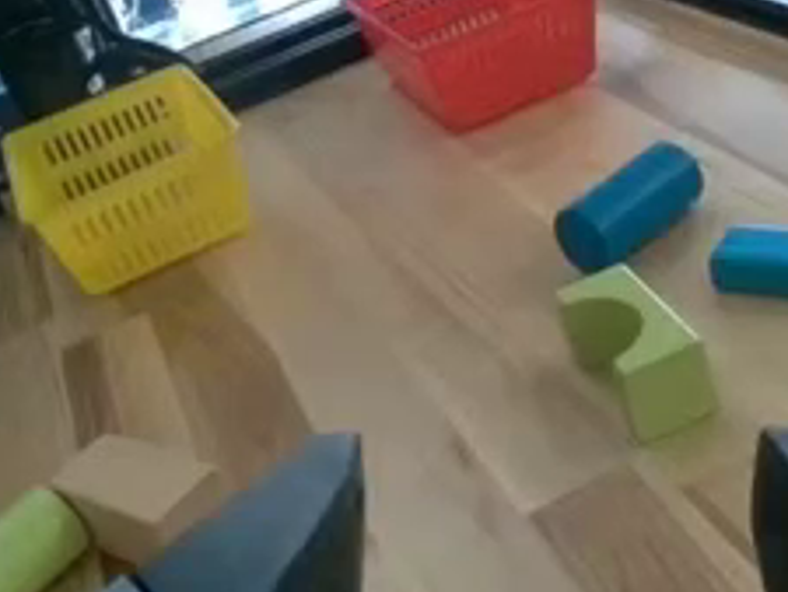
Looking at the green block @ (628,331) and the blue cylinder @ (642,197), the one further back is the blue cylinder.
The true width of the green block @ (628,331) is 1.2 inches.
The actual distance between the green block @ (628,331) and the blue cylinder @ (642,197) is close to 3.4 inches.
